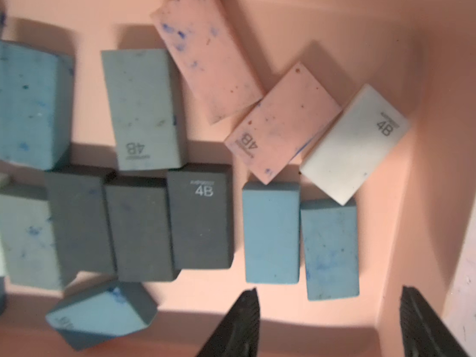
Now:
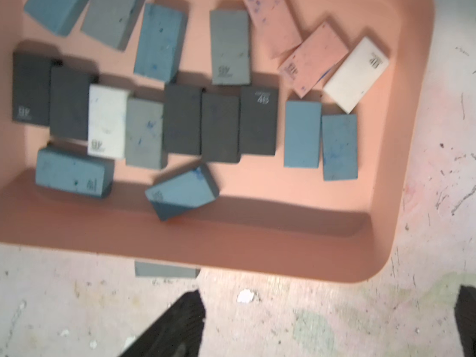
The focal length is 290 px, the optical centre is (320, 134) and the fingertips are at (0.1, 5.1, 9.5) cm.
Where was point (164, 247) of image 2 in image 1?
out of view
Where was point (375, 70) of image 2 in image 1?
[386, 138]
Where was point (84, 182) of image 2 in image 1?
out of view
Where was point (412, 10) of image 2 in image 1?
[457, 39]
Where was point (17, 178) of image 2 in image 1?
out of view
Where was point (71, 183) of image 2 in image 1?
out of view
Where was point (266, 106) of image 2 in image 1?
[210, 199]
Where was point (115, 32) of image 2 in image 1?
out of view
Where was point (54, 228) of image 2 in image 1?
out of view
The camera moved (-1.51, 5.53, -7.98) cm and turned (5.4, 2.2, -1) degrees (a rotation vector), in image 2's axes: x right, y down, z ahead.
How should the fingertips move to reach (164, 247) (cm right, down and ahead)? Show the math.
Same point in image 1: out of view, so can't triangulate
Depth ≈ 19.4 cm
Right of the camera ≈ -10.5 cm
Down from the camera ≈ 7.0 cm
From the fingertips = (right, down, depth) - fingertips = (-10.5, 7.0, 19.4) - (0.1, 5.1, 9.5) = (-10.6, 1.9, 9.9) cm
Would closing now pinch that exact spot? no
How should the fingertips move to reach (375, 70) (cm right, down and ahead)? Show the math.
Same point in image 1: (386, 138)
Lens distortion: small
With the camera's turn undone = (386, 138) rotated by (-5.4, -2.2, 1) degrees = (374, 166)
Disparity in y = 166 - 70 = 96 px
Pixels from centre = 166 - 134 = 32 px
Depth = (focal length · move down - pixels from centre · move ahead) / disparity = (290 · 5.53 - 32 · (-7.98)) / 96 = (1603.7 - (-255.36)) / 96 = 1859.06 / 96 = 19.4 cm
Right of the camera ≈ 3.6 cm
Down from the camera ≈ -4.0 cm
From the fingertips = (right, down, depth) - fingertips = (3.6, -4.0, 19.4) - (0.1, 5.1, 9.5) = (3.5, -9.1, 9.9) cm
Would closing now pinch that exact spot? no
